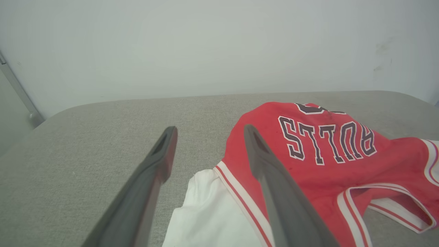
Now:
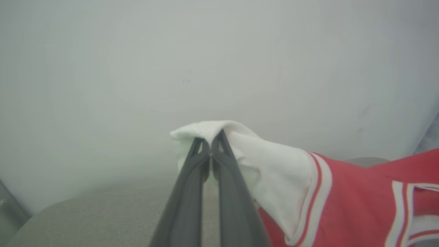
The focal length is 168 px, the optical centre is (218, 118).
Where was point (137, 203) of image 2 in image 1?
[144, 103]
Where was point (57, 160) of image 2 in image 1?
[72, 83]
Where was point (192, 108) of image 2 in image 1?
[195, 26]
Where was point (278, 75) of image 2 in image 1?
out of view
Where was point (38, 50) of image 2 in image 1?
out of view
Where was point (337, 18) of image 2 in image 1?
out of view
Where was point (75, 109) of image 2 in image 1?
[84, 27]
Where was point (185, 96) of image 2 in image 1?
[187, 12]
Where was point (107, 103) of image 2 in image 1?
[113, 19]
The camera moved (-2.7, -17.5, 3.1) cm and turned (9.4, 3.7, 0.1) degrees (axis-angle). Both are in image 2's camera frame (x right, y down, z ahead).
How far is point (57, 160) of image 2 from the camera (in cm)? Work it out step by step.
In image 1: (72, 83)
Lens distortion: too large to triangulate
Depth ≈ 54.5 cm
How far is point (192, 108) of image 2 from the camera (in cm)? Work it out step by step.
In image 1: (195, 26)
Lens distortion: small
Corrected for the turn = (195, 26) rotated by (-9.4, -3.7, -0.1) degrees = (186, 58)
Parallax in y = 58 - 108 = -50 px
Pixels from centre = 58 - 118 = -60 px
Depth = (focal length × move down - pixels from centre × move ahead) / parallax = (168 × (-17.5) - (-60) × 3.1) / (-50) = (-2940 - (-186)) / (-50) = -2754 / (-50) = 55.1 cm
